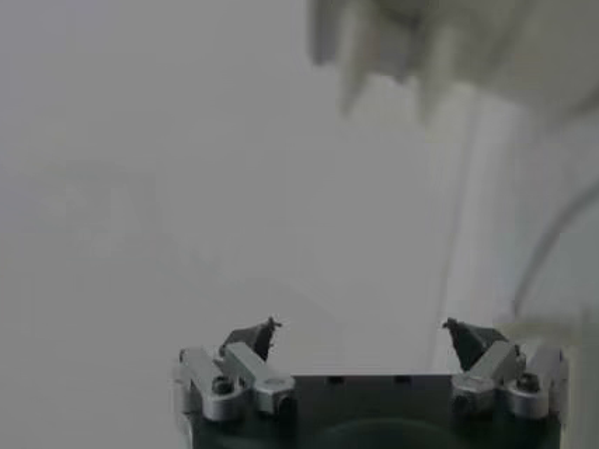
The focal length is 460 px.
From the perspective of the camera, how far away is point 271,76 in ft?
1.97

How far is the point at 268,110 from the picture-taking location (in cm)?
60.4

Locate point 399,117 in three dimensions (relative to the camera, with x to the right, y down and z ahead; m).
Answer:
(0.131, -0.140, 0.599)

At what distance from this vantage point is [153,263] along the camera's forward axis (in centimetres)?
61.4

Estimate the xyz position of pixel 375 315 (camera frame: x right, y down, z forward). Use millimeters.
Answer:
(101, 119, 605)

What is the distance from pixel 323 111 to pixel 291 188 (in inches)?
4.30

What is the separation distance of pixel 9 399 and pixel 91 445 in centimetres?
11.1

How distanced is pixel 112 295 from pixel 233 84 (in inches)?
12.13

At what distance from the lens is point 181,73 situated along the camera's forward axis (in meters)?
0.60

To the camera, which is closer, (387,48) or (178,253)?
(387,48)

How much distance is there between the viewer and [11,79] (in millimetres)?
609

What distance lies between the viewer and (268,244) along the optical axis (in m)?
0.61

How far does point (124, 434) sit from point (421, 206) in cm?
47.3

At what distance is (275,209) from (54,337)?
313mm

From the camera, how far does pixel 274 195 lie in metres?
0.61

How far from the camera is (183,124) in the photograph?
61.1cm

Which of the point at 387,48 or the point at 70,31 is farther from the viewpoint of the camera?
the point at 70,31

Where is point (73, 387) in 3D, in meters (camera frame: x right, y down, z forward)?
(-0.276, 0.200, 0.586)

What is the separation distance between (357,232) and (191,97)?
0.900 ft

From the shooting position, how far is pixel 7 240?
591 millimetres
